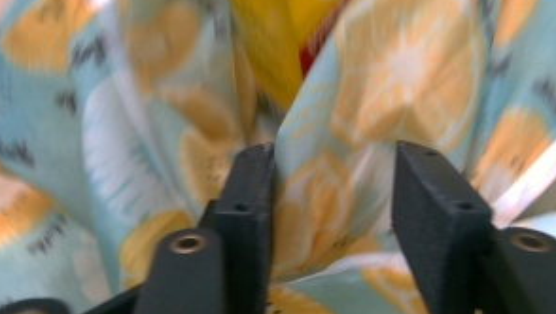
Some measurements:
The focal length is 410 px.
**Tell me how far into the scene point (140, 159) sits, measured from the camera.**
103 millimetres

**What's the 3D distance point (25, 106) to point (492, 169)?**
146 millimetres

**Can you tell if point (171, 114) is closer to the camera than point (486, 256)?**
Nope

**Work out how far point (388, 74) is from the camera's viewpoint.**
120 millimetres

**What's the depth to point (25, 106)?**
118 millimetres

**Find the distance between point (171, 114) and point (388, 74).**
63 millimetres

**Let me check the distance from point (140, 159) to point (256, 229).**
44 millimetres

